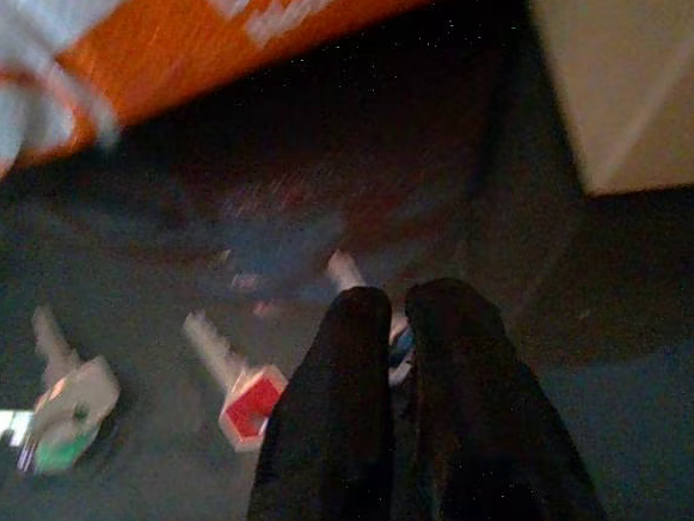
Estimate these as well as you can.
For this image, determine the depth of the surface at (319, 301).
Approximately 174 mm
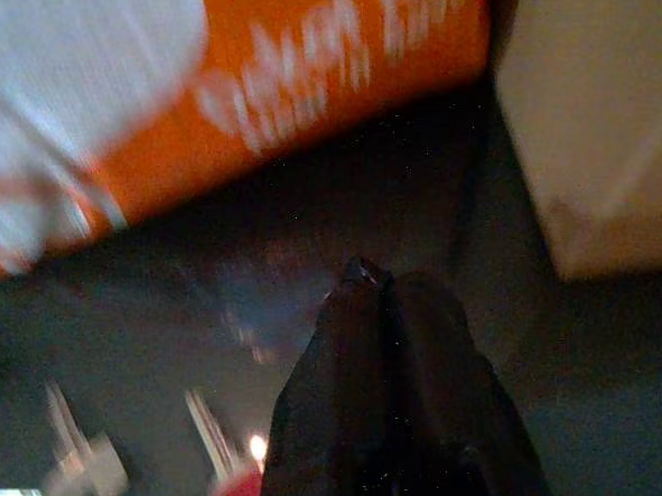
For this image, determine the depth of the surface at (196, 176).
Approximately 177 mm
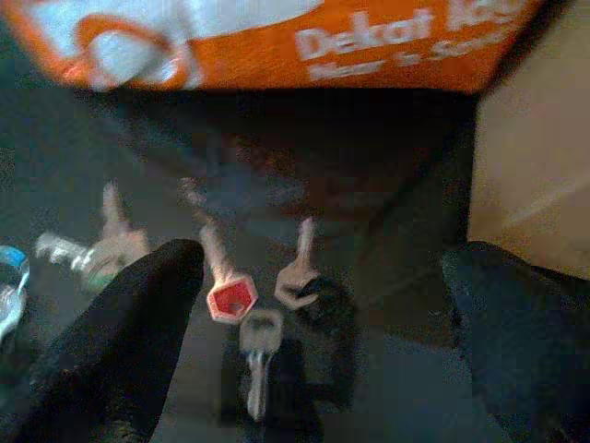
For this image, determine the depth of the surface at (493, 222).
Approximately 187 mm
